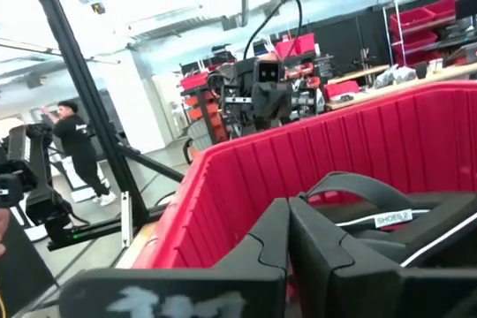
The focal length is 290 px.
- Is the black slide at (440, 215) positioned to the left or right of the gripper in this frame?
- Confirmed: right.
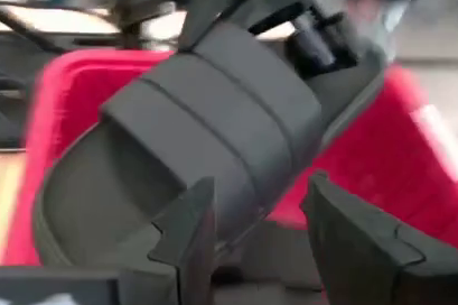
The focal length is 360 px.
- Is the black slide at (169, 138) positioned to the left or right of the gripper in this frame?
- Confirmed: left.
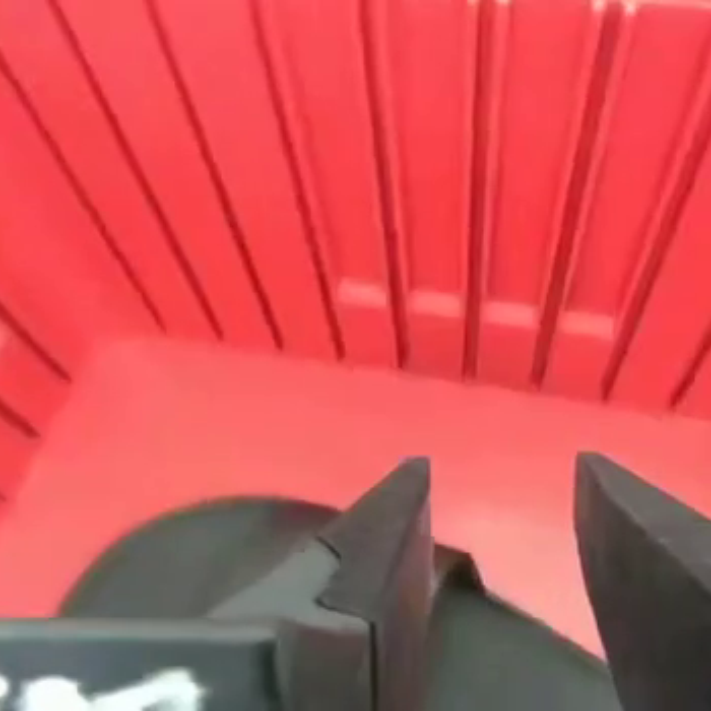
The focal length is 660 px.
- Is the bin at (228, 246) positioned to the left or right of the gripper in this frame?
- Confirmed: left.
